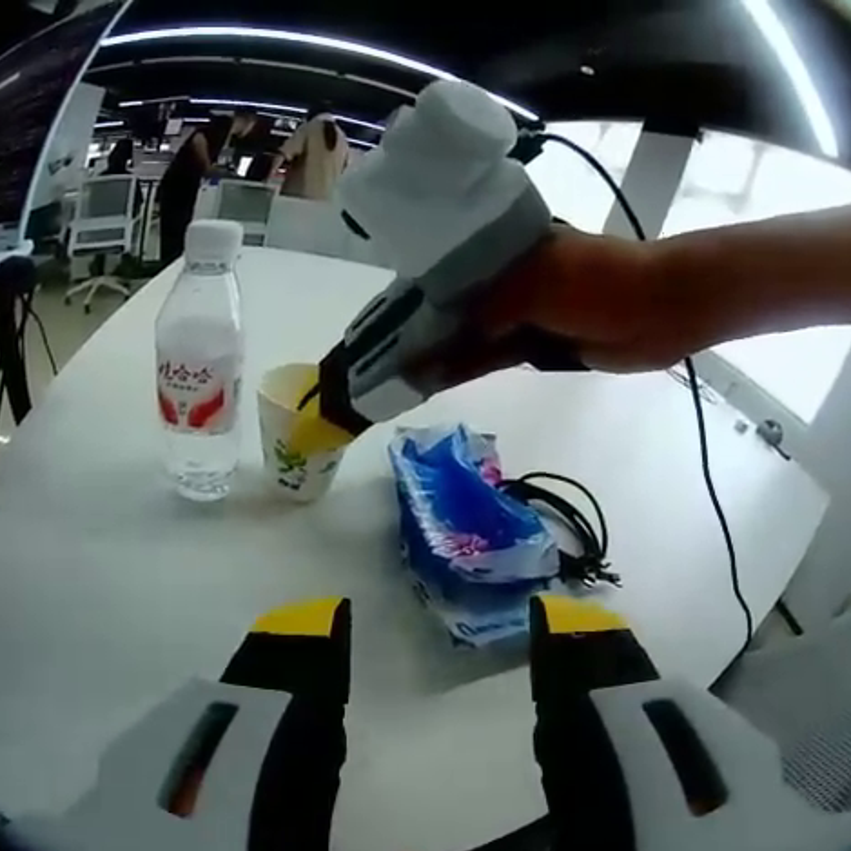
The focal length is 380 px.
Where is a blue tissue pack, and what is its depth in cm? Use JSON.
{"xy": [479, 552], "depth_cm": 22.4}
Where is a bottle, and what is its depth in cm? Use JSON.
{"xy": [198, 325], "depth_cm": 16.2}
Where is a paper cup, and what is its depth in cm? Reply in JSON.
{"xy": [298, 476], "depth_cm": 24.1}
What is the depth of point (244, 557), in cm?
20.6
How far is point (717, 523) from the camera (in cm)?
45.1
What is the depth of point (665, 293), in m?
0.130
